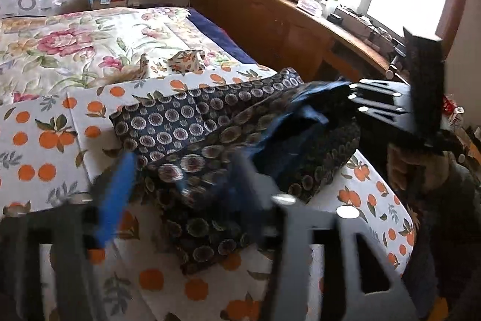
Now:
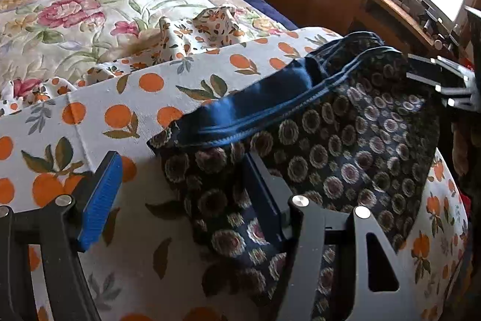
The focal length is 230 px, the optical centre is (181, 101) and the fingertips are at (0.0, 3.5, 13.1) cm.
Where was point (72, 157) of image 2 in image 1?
[65, 124]
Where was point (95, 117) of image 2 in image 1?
[82, 106]
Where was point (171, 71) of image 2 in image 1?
[130, 86]
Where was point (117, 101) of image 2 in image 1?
[95, 99]
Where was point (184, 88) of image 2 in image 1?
[136, 96]
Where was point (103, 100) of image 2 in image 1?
[87, 98]
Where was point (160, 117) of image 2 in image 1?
[118, 109]
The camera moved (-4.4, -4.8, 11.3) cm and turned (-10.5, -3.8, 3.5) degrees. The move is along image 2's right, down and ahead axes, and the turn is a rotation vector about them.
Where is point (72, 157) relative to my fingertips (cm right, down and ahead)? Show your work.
Same point in image 1: (65, 124)
Lens distortion: significant, but it mostly cancels in the depth
Corrected for the turn = (65, 124) rotated by (10.5, 3.8, -3.5) degrees = (84, 88)
Parallax in y = 88 − 157 = -69 px
Pixels from centre = 88 − 101 = -13 px
Depth = (focal length × move down − pixels from centre × move ahead) / parallax = (230 × (-4.8) − (-13) × 11.3) / (-69) = (-1104 − (-146.9)) / (-69) = -957.1 / (-69) = 13.9 cm
Right of the camera ≈ -7.3 cm
Down from the camera ≈ 3.7 cm
Offset = (right, down, depth) − fingertips = (-7.3, 3.7, 13.9) − (0.0, 3.5, 13.1) = (-7.3, 0.2, 0.8) cm
Would the fingertips close on that exact spot? no
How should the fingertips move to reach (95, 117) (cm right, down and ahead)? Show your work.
Same point in image 1: (82, 106)
Lens distortion: small
Corrected for the turn = (82, 106) rotated by (10.5, 3.8, -3.5) degrees = (98, 69)
Parallax in y = 69 − 117 = -48 px
Pixels from centre = 69 − 101 = -32 px
Depth = (focal length × move down − pixels from centre × move ahead) / parallax = (230 × (-4.8) − (-32) × 11.3) / (-48) = (-1104 − (-361.6)) / (-48) = -742.4 / (-48) = 15.5 cm
Right of the camera ≈ -6.0 cm
Down from the camera ≈ 1.2 cm
Offset = (right, down, depth) − fingertips = (-6.0, 1.2, 15.5) − (0.0, 3.5, 13.1) = (-6.0, -2.3, 2.4) cm
Would the fingertips close on that exact spot? no
